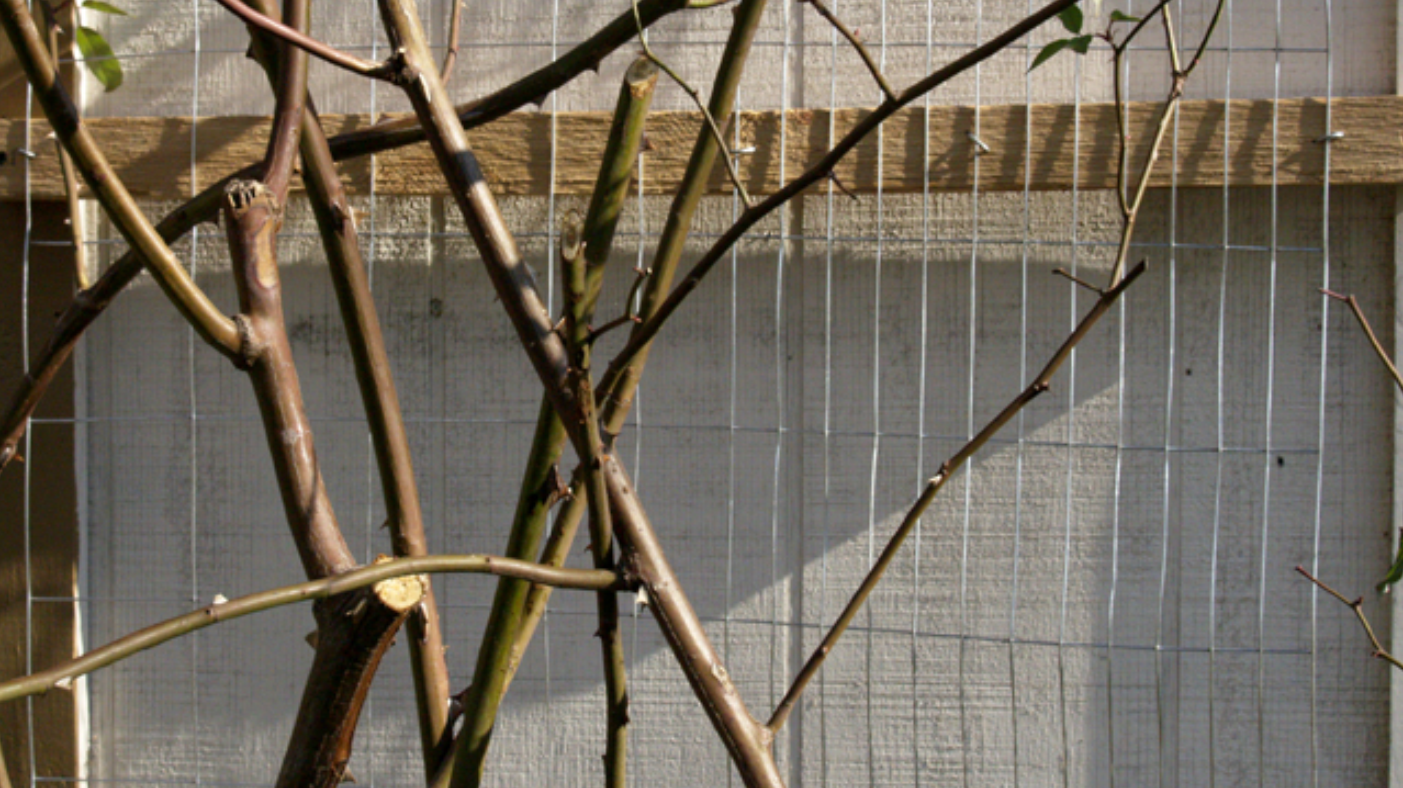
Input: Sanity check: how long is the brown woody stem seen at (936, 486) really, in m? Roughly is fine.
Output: ~0.27 m
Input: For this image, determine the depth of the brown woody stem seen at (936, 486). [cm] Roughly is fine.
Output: ~75 cm
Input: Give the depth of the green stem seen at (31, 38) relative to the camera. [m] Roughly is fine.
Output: ~0.68 m
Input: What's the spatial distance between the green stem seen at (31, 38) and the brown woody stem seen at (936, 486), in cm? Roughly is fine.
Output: ~42 cm
